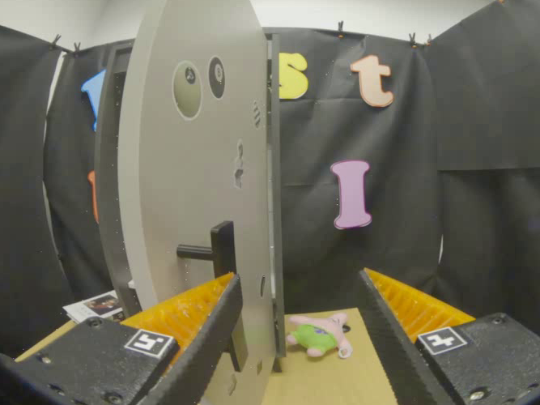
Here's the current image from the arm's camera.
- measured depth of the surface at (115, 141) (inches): 19.8
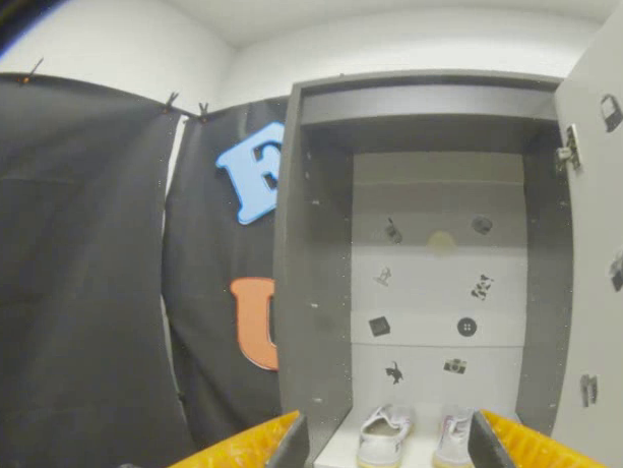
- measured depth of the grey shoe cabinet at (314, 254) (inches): 19.6
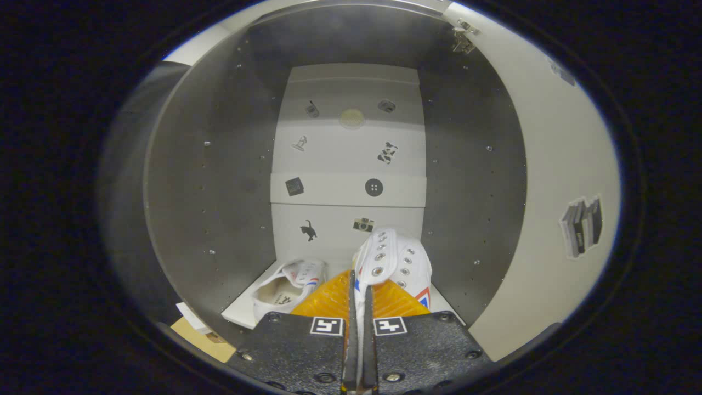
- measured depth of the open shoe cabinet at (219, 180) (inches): 7.9
